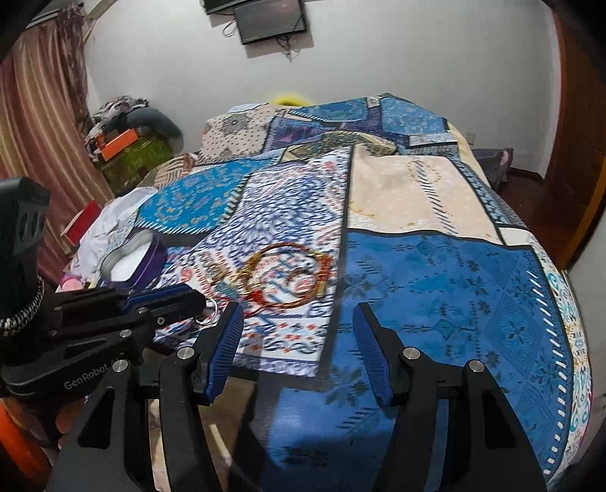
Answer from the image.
Input: What distance is the surface at (x=475, y=142) from the camera at?
[A] 246mm [B] 1143mm [C] 114mm [D] 530mm
Output: B
Input: The blue patchwork bedspread at (x=436, y=287) is how far from the camera?
[A] 137mm [B] 286mm
Output: A
Input: What depth does the camera see the surface at (x=388, y=352) at?
[A] 347mm [B] 123mm [C] 74mm [D] 207mm
Output: C
